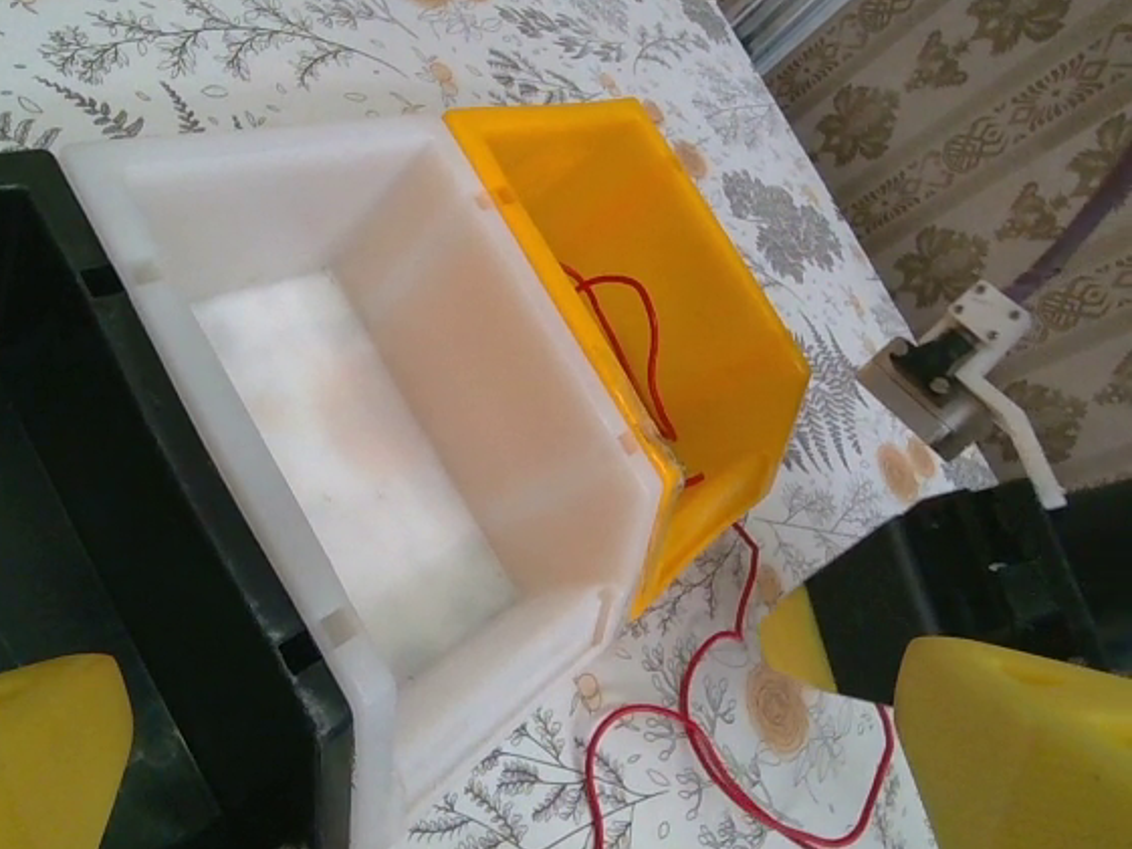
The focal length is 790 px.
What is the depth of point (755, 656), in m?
0.349
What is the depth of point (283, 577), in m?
0.162
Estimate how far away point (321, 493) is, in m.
0.260
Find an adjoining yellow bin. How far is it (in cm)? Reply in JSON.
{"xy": [588, 184], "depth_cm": 34.5}
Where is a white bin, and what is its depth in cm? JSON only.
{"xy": [448, 493], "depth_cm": 28.7}
